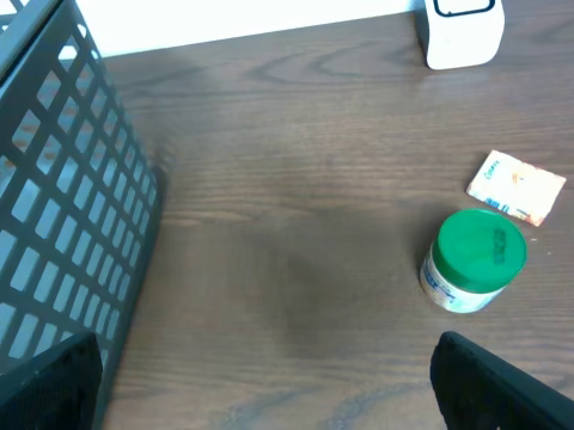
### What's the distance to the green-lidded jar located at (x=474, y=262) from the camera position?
11.7 inches.

